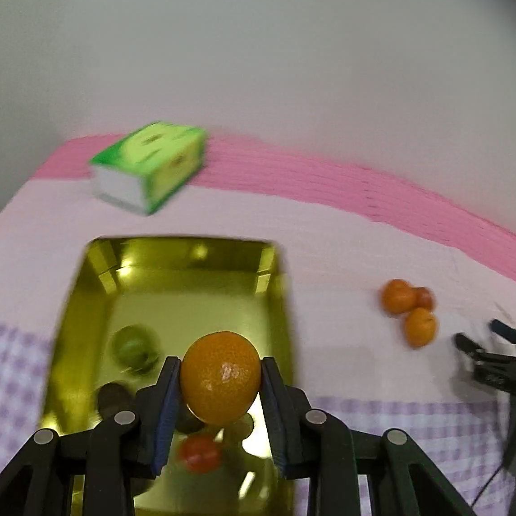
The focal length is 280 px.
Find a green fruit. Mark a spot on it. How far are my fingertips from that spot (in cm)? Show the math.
Where the fingertips would meet: pixel (220, 367), depth ~ 13.1 cm
Green fruit: pixel (133, 348), depth ~ 19.9 cm
Ahead = object depth - fingertip depth = 19.9 - 13.1 = 6.8 cm
Right of the fingertips ~ -6.6 cm
Down from the fingertips ~ 0.6 cm
Distance = sqrt(ahead**2 + right**2 + down**2) = sqrt(6.8**2 + (-6.6)**2 + 0.6**2) = 9.5 cm
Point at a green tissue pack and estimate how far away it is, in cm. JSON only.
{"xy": [151, 166], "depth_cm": 27.8}
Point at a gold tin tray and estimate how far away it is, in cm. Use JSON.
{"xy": [79, 312], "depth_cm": 21.5}
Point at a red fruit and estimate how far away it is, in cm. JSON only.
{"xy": [199, 453], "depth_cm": 16.7}
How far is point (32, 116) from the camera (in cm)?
39.3
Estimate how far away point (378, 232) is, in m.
0.33
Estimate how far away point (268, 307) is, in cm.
25.7
